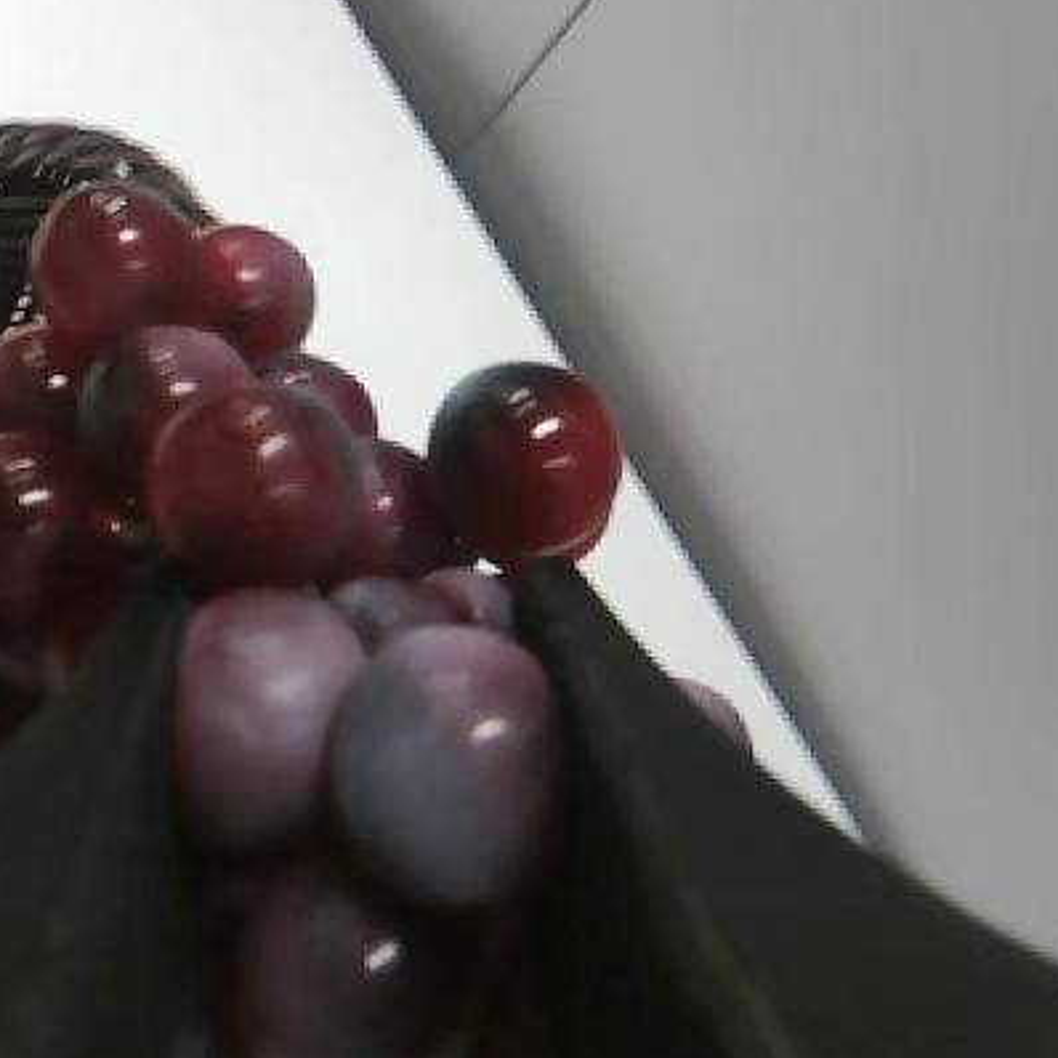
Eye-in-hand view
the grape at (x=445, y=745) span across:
0.6 inches.
